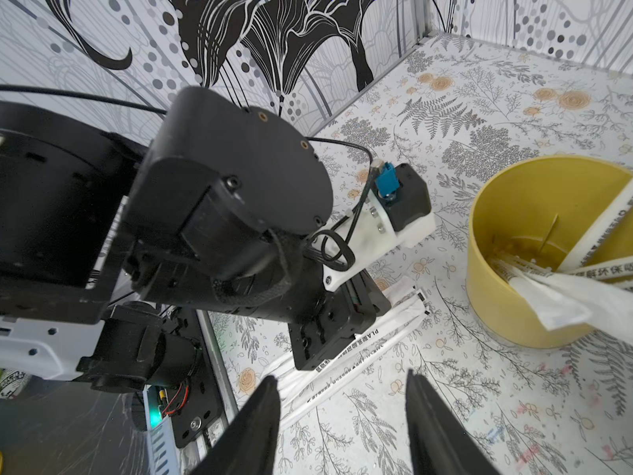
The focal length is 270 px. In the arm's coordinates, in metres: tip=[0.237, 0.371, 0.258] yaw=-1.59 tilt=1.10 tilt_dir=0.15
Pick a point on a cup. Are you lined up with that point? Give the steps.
Cup: at (501, 297)
Going straight down, the gripper lands at: (417, 420)
Gap right in the picture ≈ 0.082 m
Gap up in the picture ≈ 0.063 m
Picture right, in the arm's axes = (cos(yaw), sin(yaw)) = (cos(-1.59), sin(-1.59)) = (-0.019, -1.000)
Picture up, in the arm's axes = (-sin(yaw), cos(yaw)) = (1.000, -0.019)
Move = gap right * picture right + gap up * picture up = 0.082 * (-0.019, -1.000) + 0.063 * (1.000, -0.019) = (0.061, -0.083) m
Target = tip + move = (0.237, 0.371) + (0.061, -0.083) = (0.298, 0.288) m
Distance to move = sqrt(0.061^2 + (-0.083)^2) = 0.103 m
Lined up (within 0.02 m)? 0.103 >= 0.02, so no
